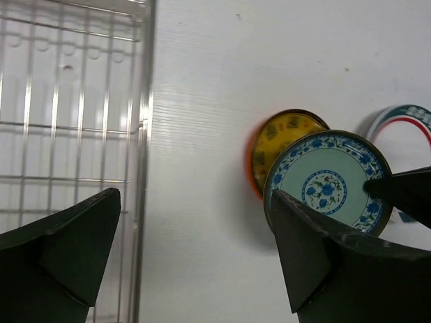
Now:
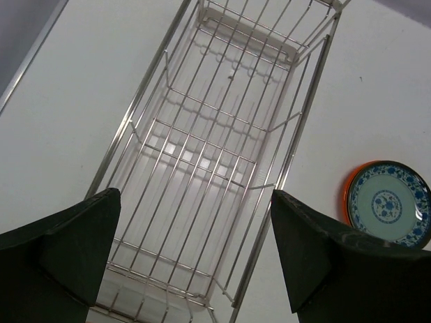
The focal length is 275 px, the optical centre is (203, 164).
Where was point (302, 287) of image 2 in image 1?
on the gripper
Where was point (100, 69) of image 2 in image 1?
out of view
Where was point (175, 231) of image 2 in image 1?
hidden
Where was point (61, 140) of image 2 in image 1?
out of view
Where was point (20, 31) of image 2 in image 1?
out of view
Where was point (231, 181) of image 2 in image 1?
hidden
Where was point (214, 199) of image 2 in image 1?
hidden
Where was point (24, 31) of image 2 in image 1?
out of view
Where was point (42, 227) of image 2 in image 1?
on the gripper
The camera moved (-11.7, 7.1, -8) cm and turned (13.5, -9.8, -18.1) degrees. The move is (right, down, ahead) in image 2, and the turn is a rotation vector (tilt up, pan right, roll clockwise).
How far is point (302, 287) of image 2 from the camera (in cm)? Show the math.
In image 1: it moves with the camera, so can't triangulate
Depth: about 10.1 cm
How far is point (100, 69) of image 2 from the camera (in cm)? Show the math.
In image 1: out of view, so can't triangulate
Depth: about 42.2 cm
